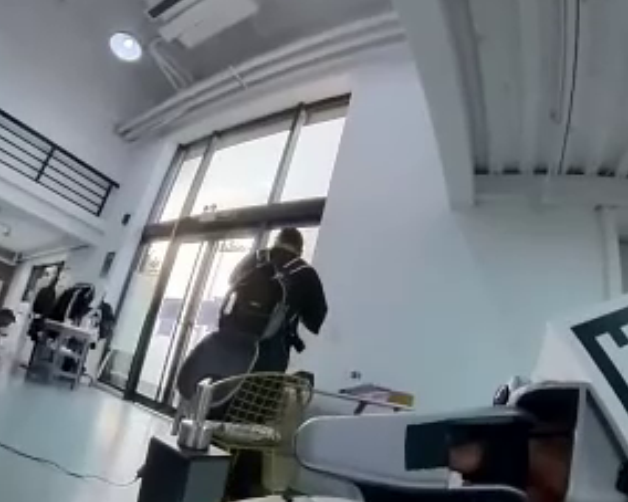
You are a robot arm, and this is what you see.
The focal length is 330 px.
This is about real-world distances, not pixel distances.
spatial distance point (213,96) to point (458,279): 448 centimetres
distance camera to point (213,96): 499 centimetres
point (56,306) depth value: 401 centimetres
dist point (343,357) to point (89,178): 561 centimetres
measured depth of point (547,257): 216 centimetres
